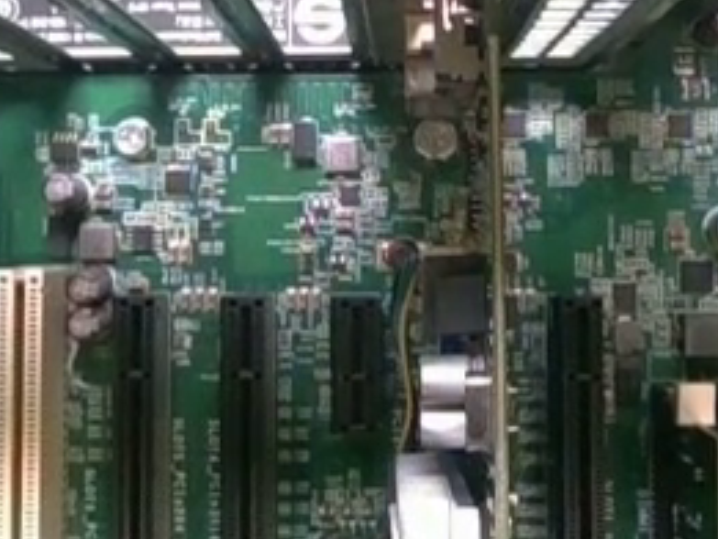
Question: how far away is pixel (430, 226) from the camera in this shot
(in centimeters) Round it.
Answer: Looks like 21 centimeters.

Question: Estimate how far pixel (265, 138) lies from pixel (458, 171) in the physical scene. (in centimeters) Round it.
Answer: My estimate is 4 centimeters.

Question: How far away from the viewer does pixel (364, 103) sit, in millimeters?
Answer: Looks like 208 millimeters.

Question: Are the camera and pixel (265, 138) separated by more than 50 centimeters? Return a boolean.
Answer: False

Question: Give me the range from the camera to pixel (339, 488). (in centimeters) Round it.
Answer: 21 centimeters, roughly.

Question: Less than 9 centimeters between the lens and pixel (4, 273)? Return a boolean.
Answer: False

